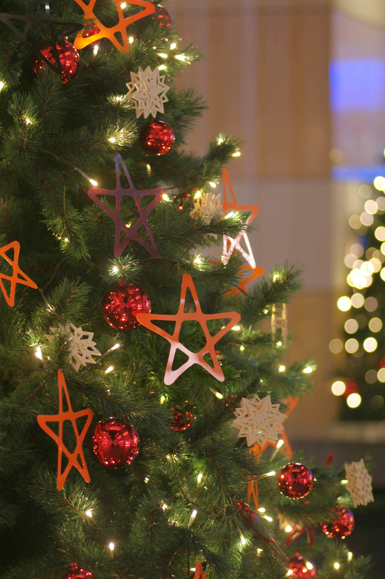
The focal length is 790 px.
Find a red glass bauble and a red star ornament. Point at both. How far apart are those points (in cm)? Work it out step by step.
Red glass bauble: pixel (124, 305), depth ≈ 130.5 cm
Red star ornament: pixel (59, 438), depth ≈ 124.9 cm
Difference in the image plane ≈ 23.1 cm
Depth difference = 130.5 − 124.9 = 5.6 cm
Straight-line distance = √(difference in the image plane² + depth difference²) = √(23.1² + 5.6²) = 23.8 cm
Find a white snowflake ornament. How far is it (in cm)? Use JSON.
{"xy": [77, 344], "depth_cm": 124.4}
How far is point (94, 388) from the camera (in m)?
1.268
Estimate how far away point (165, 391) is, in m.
1.414
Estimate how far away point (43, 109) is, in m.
1.297
